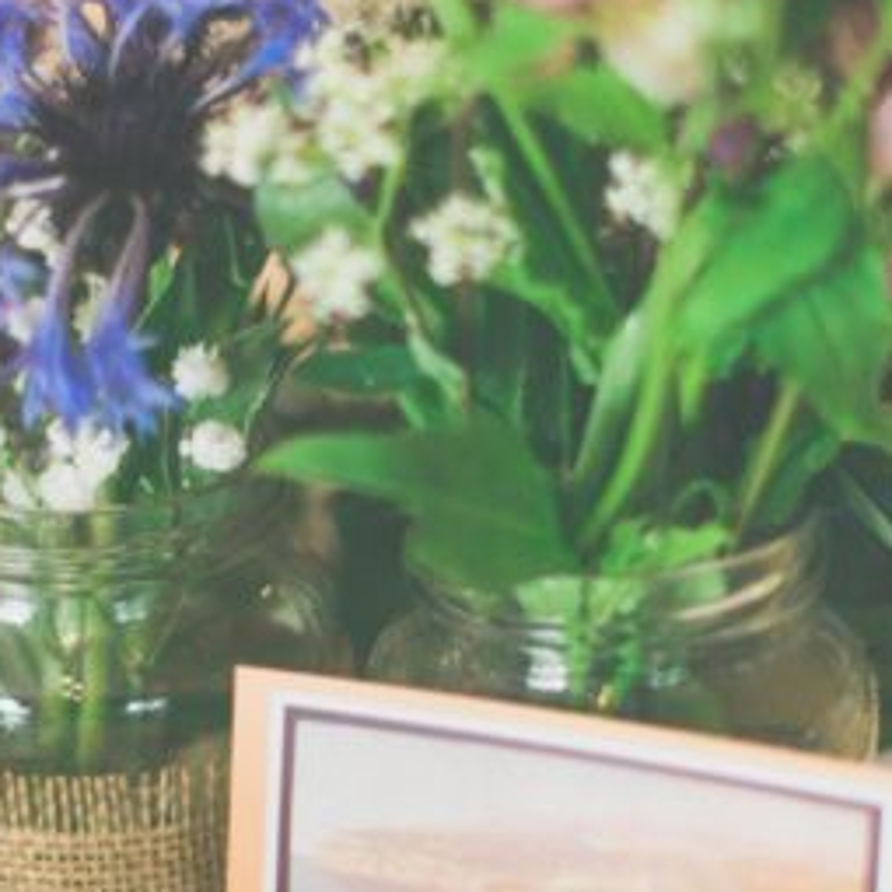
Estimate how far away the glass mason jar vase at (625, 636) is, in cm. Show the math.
Edges: (383, 633), (880, 716)
Real size: about 10.4 cm
Size in the image = sqrt((880 - 383)^2 + (716 - 633)^2) = 504 px
Focal length: about 3490 px
Distance = focal length * real size / size in the image = 3490 * 10.4 / 504 = 72.0 cm
